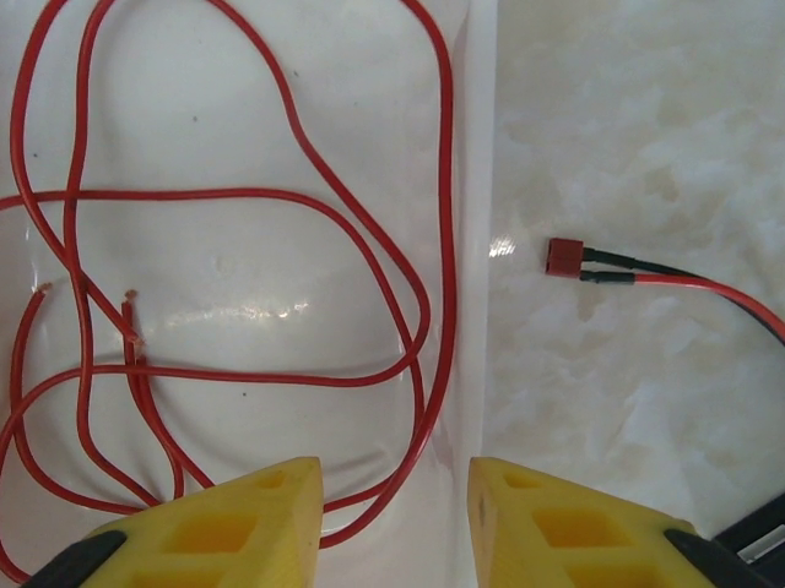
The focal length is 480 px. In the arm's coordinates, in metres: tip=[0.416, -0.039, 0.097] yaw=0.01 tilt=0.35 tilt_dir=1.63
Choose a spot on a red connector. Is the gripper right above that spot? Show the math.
Red connector: at (564, 255)
Spot straight below the gripper: (397, 374)
Offset right in the picture ≈ 0.058 m
Offset up in the picture ≈ 0.042 m
Picture right, in the arm's axes = (cos(yaw), sin(yaw)) = (cos(0.01), sin(0.01)) = (1.000, 0.010)
Picture up, in the arm's axes = (-sin(yaw), cos(yaw)) = (-0.010, 1.000)
Move = offset right · picture right + offset up · picture up = 0.058 · (1.000, 0.010) + 0.042 · (-0.010, 1.000) = (0.058, 0.043) m
Target = tip + move = (0.416, -0.039) + (0.058, 0.043) = (0.474, 0.004) m
Length of the move = √(0.058² + 0.043²) = 0.072 m
Lined up (within 0.02 m)? 0.072 ≥ 0.02, so no
